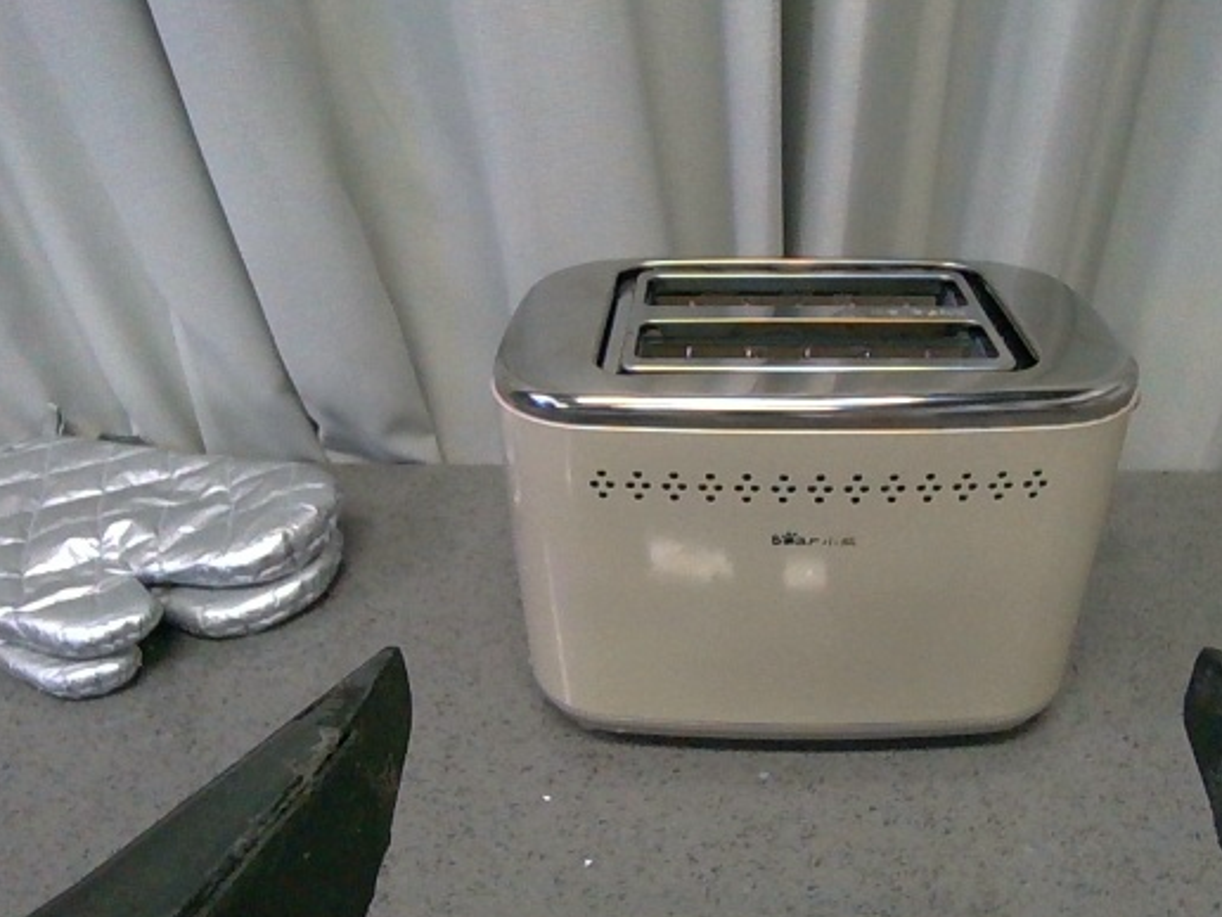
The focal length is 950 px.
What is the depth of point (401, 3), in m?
0.508
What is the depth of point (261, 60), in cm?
50.0
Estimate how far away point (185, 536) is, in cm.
51.3
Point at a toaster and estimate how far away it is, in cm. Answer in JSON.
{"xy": [813, 484], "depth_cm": 34.8}
